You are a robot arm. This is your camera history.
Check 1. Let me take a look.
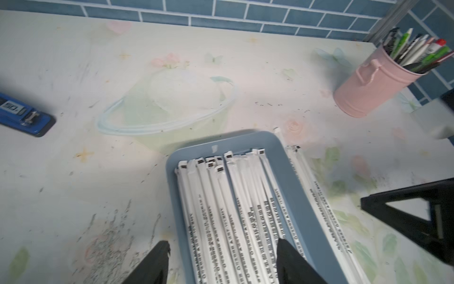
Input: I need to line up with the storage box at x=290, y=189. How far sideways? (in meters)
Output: right 0.109 m
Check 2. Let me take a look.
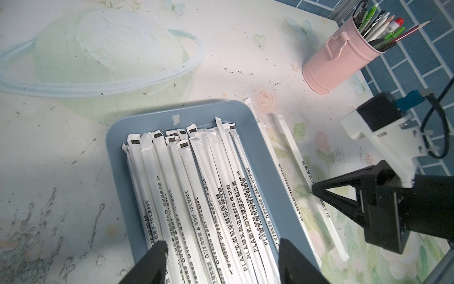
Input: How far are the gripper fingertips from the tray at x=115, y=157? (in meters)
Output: approx. 0.142 m
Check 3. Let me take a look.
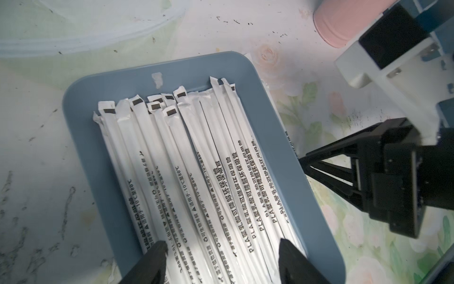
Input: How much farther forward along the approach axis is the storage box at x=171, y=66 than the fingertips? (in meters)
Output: approx. 0.115 m
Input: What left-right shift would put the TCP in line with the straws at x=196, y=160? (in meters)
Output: left 0.028 m
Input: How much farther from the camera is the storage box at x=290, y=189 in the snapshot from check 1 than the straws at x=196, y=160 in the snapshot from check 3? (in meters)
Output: 0.075 m
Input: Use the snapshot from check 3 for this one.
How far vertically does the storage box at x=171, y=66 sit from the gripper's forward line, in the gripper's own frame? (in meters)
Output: up 0.087 m
